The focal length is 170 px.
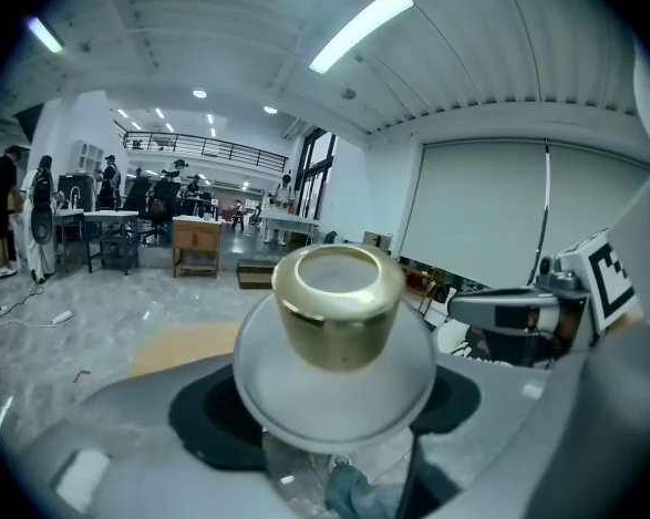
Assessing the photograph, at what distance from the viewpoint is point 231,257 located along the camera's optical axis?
2325mm

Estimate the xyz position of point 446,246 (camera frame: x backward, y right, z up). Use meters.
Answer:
(-1.780, 1.490, 0.169)

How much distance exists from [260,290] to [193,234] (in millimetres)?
1079

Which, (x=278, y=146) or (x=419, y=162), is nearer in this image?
(x=419, y=162)

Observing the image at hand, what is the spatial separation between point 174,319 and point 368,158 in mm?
3499

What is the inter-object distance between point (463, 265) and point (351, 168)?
2.618 meters

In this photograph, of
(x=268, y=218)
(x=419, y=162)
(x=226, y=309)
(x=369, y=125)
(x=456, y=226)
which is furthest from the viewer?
(x=268, y=218)

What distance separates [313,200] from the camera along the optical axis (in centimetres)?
484.5

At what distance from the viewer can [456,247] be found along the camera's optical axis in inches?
66.14

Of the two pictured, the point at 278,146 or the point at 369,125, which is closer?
the point at 369,125

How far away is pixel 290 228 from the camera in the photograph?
336.1 cm

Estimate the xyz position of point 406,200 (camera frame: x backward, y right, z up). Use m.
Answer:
(-2.124, 1.137, 0.822)

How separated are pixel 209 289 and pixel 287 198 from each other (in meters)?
2.450

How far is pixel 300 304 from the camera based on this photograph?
0.064m

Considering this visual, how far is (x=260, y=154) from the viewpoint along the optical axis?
16.643 feet

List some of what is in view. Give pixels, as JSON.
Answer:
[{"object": "small container", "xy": [337, 341]}]

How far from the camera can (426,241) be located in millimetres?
2002

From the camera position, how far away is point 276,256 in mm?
2745
